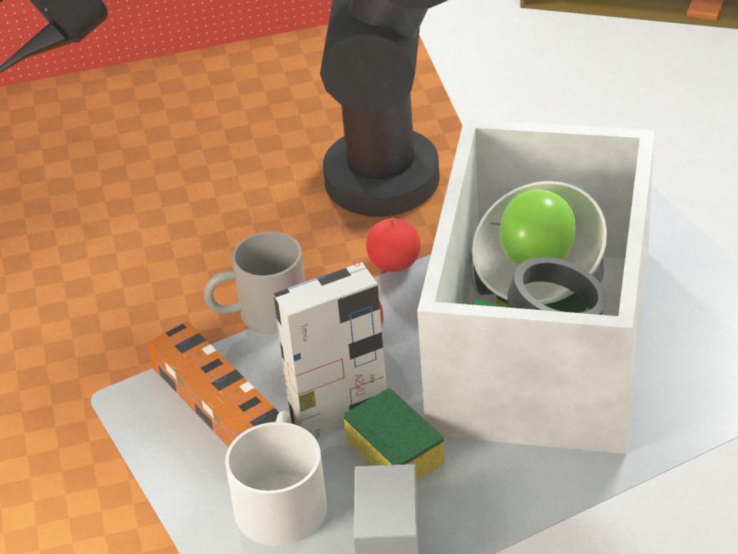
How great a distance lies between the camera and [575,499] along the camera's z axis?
5.516 feet

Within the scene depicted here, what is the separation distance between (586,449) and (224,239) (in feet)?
1.70

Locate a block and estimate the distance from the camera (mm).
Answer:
(386,510), 1604 mm

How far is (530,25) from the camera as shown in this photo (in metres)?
3.48

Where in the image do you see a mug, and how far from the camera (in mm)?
[256,279], 1831 mm

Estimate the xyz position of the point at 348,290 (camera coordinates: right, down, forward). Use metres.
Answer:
(-0.019, 0.013, 1.664)

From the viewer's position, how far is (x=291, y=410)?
1.76 m

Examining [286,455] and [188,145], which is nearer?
[286,455]

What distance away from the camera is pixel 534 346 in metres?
1.65

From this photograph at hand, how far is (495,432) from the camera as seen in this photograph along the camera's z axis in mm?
1735

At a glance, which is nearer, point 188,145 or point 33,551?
point 33,551

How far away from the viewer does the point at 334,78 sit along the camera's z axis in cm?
190.3

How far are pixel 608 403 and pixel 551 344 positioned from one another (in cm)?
9.1

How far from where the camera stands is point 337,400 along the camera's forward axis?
5.716 feet

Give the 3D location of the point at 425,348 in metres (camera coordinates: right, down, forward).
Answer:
(0.054, 0.069, 1.676)

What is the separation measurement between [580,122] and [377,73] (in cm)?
139.4

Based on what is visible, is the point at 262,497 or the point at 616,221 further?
the point at 616,221

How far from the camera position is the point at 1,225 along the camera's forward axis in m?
2.05

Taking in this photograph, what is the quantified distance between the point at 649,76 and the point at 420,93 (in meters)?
1.24
